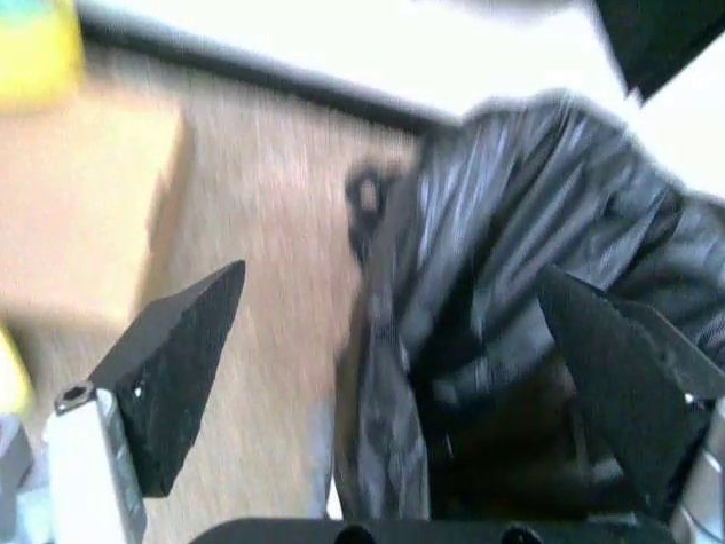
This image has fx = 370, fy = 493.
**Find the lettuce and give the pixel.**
No lettuce in view, so I can't say.

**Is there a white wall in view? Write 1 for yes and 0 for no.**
1

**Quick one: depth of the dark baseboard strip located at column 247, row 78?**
46.1cm.

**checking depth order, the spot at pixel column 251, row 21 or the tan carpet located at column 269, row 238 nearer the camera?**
The spot at pixel column 251, row 21.

